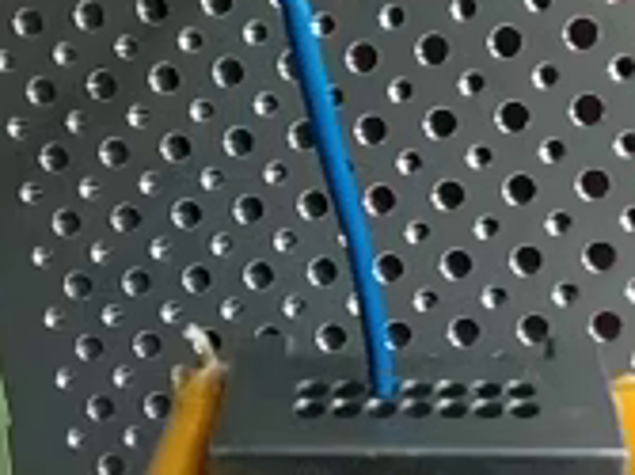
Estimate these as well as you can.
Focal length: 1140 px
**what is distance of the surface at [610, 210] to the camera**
~30.3 cm.

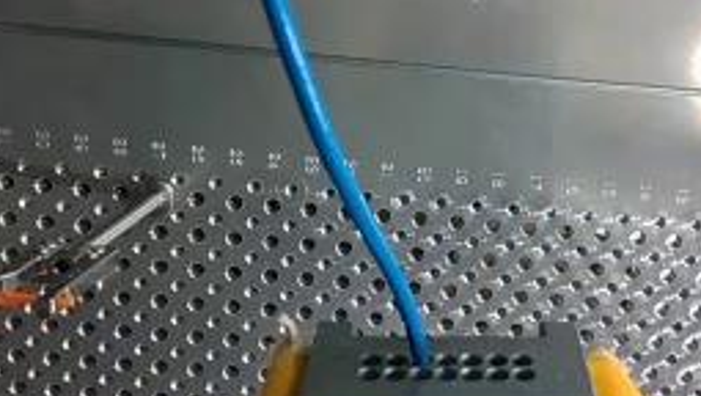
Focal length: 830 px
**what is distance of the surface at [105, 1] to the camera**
~43.5 cm.

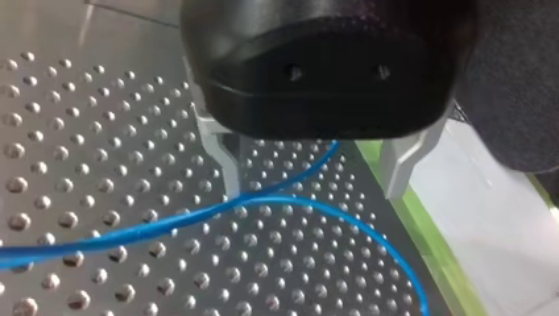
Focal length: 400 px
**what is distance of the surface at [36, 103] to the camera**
~22.2 cm.

